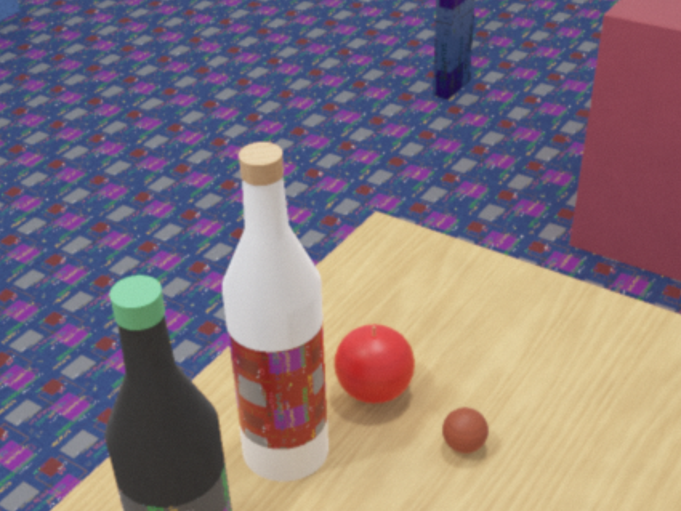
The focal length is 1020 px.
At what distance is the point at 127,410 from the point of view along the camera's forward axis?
0.627m

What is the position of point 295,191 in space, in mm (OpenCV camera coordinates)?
(-126, -177, 2850)

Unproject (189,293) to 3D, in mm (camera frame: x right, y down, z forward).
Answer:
(-371, 94, 2495)

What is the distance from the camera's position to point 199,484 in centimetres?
65.3

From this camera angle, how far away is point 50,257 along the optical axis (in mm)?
2633

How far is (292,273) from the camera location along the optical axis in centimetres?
75.0

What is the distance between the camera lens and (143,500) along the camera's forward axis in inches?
25.65

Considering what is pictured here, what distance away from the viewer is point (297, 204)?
279.9 cm

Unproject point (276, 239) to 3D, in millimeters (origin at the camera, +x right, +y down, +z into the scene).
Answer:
(-47, -12, 740)

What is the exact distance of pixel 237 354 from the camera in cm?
79.2

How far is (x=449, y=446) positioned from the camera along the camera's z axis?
87.4 cm

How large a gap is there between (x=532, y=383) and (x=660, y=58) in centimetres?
146.8

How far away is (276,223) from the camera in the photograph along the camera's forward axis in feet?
2.404
